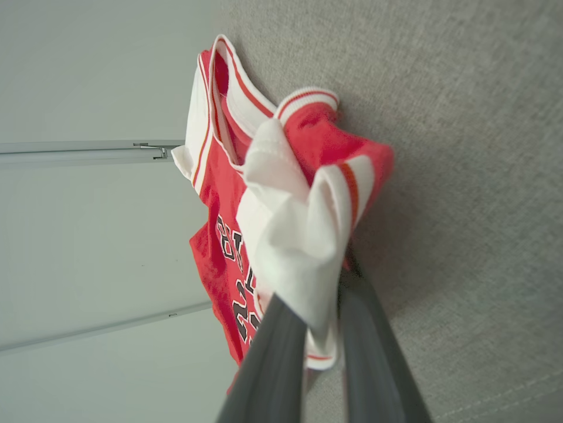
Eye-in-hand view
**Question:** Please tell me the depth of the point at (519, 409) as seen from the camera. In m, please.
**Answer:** Estimated at 0.099 metres.

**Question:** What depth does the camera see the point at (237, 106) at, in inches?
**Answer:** The point at (237, 106) sits about 7.0 inches away.

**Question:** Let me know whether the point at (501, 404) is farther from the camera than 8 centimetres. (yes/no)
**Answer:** Yes

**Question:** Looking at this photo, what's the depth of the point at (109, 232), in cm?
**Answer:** Close to 83.9 centimetres.

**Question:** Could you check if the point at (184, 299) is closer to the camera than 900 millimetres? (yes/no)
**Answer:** No

